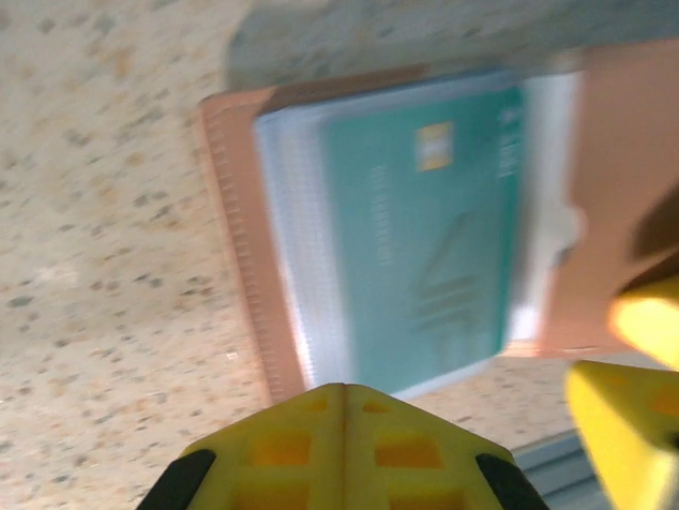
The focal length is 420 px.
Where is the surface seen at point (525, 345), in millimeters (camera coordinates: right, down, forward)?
(67, 33, 150)

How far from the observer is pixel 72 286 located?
9.9cm

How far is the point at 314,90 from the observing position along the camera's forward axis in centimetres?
10.2

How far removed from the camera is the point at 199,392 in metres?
0.12

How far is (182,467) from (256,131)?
0.221ft

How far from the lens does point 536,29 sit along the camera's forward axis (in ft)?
0.39

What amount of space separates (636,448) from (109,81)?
0.455ft

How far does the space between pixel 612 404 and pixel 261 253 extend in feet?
0.31

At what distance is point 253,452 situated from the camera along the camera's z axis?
0.07 metres

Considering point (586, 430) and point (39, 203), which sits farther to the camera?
point (586, 430)

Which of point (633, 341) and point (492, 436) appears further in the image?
point (492, 436)

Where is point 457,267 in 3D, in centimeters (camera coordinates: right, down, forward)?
(3.4, 0.3, 11.9)

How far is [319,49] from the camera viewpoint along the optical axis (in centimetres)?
9.9

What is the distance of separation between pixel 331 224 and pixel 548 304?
8.6cm

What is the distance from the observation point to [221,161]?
10.1 centimetres

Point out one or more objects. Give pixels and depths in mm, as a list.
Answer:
- card holder (424, 235): 111 mm

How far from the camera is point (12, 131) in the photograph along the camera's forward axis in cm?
8.3
